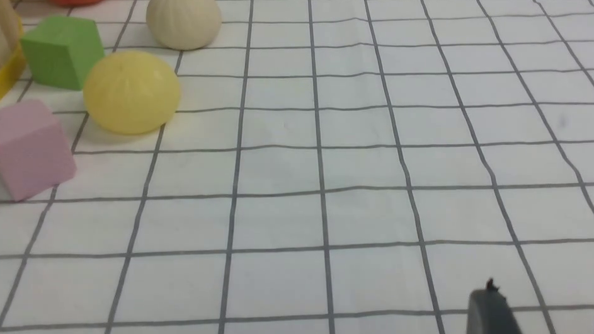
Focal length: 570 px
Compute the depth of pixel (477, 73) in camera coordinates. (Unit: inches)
15.6 in from the camera.
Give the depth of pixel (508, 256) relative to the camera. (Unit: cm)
About 27.2 cm from the camera.
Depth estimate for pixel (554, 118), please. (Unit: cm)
I'd say 35.5 cm.
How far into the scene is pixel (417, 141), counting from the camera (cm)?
Roughly 34.1 cm.
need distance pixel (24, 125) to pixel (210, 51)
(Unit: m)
~0.160 m
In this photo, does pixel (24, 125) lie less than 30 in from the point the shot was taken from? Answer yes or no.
yes
